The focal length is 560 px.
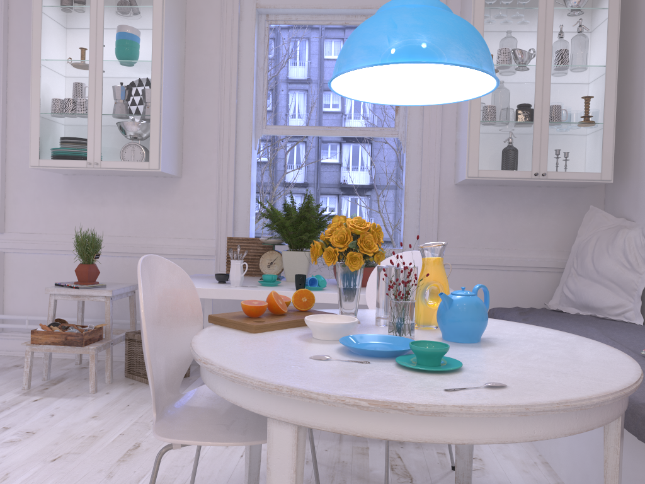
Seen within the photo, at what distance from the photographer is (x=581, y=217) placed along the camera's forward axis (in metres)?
3.55

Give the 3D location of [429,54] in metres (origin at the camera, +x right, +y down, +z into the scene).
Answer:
(0.31, -0.54, 1.62)

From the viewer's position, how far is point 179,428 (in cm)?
135

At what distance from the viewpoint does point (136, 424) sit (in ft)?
8.41

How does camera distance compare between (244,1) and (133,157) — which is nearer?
(133,157)

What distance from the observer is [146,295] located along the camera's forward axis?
4.69ft

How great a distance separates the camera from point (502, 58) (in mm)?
3181

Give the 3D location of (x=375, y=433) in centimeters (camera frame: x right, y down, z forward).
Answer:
(10, 34, 100)

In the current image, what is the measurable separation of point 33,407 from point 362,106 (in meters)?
2.63

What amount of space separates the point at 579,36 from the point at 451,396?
2.85 m

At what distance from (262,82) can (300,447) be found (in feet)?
10.3

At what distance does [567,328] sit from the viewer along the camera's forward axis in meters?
2.70

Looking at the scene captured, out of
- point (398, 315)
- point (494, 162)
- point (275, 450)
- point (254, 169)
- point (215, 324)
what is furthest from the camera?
point (254, 169)

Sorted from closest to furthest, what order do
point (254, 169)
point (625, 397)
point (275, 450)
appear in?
point (275, 450) < point (625, 397) < point (254, 169)

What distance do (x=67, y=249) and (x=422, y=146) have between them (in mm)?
2474

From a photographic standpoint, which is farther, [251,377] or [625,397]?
[625,397]

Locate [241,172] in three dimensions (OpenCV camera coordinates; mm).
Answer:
(-542, -462, 3738)

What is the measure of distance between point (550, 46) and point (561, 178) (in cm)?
75

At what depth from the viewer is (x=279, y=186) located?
7.05 meters

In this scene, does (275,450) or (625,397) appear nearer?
(275,450)

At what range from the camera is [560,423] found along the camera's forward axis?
1.04m

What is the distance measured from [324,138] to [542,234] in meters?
3.89

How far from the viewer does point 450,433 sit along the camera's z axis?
0.99 m
